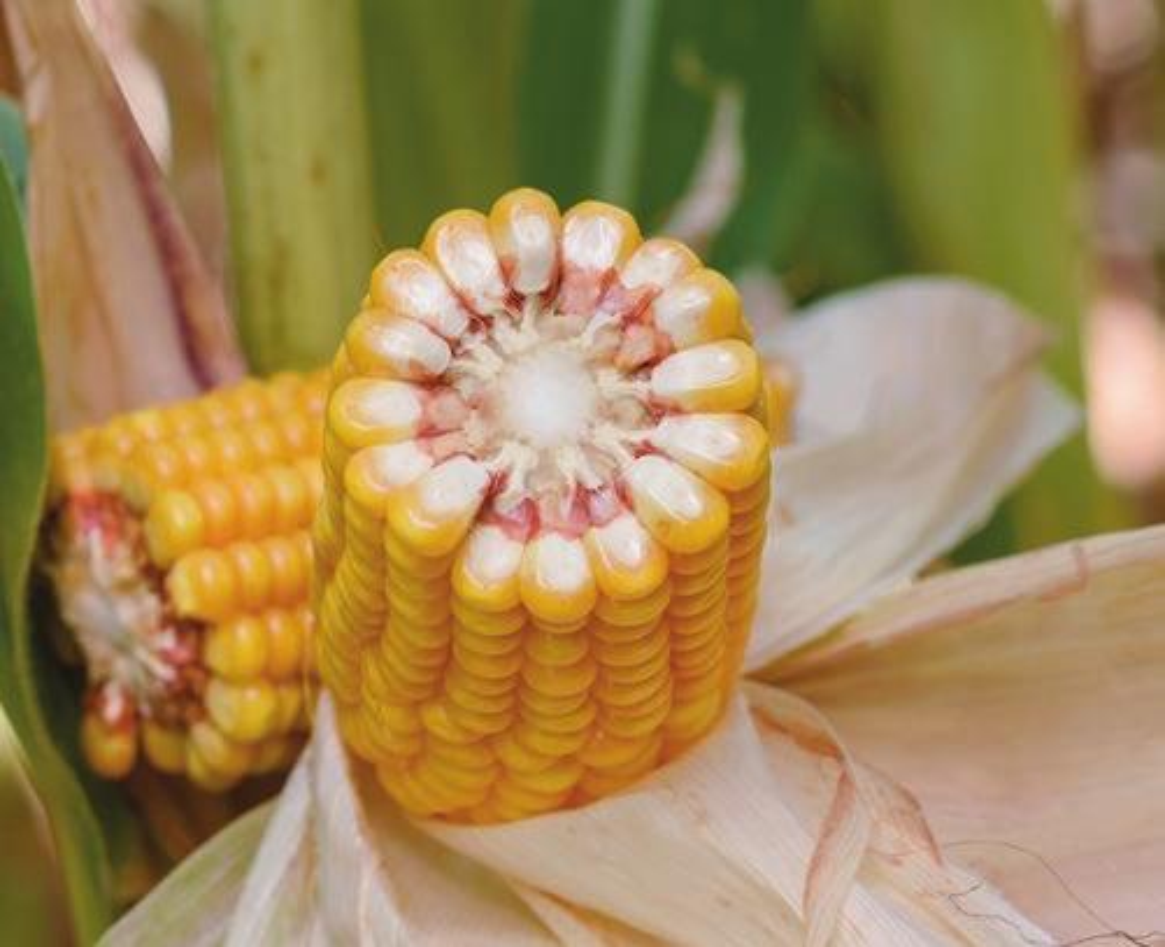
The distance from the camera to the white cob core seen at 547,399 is 11.6 inches.
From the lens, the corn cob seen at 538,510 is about 11.6 inches away.
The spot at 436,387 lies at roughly 11.8 inches from the camera.
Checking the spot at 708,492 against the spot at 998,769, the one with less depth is the spot at 708,492.
